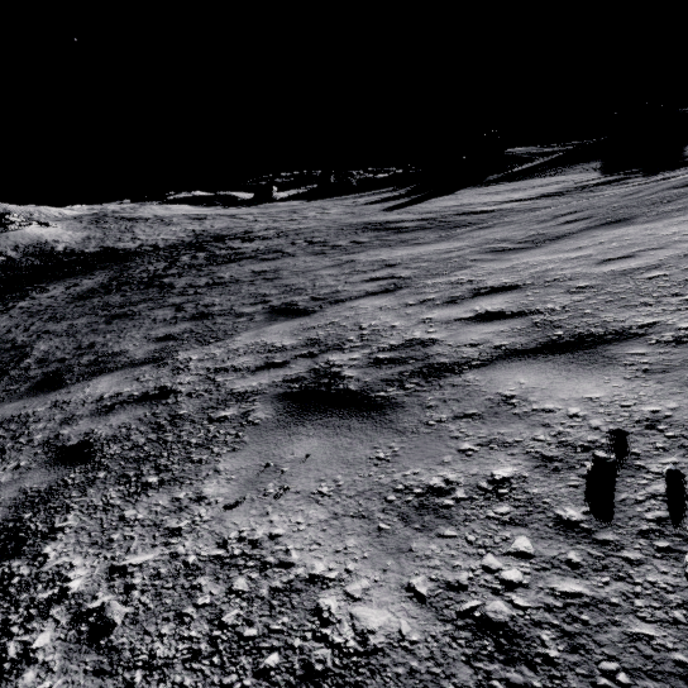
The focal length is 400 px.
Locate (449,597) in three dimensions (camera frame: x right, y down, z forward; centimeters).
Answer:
(34, 83, 130)

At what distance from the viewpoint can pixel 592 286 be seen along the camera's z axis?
4.14 m

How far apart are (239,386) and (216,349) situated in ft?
7.02

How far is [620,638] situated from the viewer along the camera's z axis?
3.49 feet

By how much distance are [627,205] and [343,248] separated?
26.4 ft

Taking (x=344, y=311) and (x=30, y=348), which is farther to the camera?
(x=30, y=348)

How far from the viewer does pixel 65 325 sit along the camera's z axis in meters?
11.0

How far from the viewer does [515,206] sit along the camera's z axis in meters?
17.7

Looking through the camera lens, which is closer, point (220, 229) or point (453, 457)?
point (453, 457)

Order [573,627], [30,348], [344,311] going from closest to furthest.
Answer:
[573,627] < [344,311] < [30,348]

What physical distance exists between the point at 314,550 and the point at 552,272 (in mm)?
4676

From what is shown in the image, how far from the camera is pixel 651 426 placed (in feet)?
5.97

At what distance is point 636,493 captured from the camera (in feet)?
4.92

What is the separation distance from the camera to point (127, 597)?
5.61ft

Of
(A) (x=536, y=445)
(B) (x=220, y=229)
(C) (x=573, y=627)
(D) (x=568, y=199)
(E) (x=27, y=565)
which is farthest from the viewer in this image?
(B) (x=220, y=229)

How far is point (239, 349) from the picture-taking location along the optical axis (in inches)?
221

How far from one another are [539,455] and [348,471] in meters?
0.94

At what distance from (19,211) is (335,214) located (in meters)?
58.8

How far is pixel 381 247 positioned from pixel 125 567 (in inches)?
474

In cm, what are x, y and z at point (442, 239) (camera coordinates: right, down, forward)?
(271, -290, 1158)

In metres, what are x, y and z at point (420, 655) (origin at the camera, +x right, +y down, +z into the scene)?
(0.22, 0.91, 1.15)

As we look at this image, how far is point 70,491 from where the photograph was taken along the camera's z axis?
117 inches

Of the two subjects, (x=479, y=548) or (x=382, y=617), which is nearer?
(x=382, y=617)
